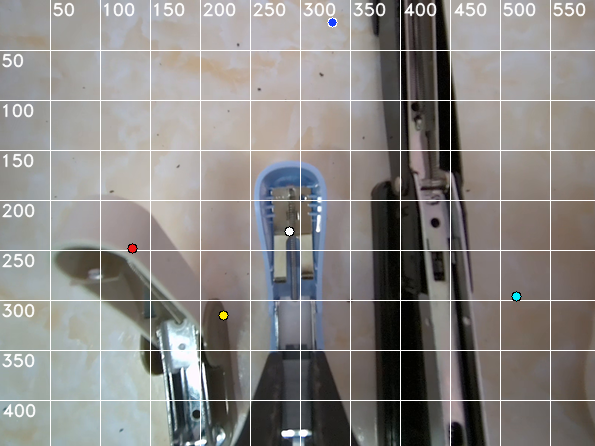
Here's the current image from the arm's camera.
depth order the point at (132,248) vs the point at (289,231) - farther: the point at (289,231)
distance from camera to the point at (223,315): 5 inches
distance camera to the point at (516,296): 5 inches
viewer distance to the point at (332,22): 5 inches
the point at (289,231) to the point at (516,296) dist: 5 inches
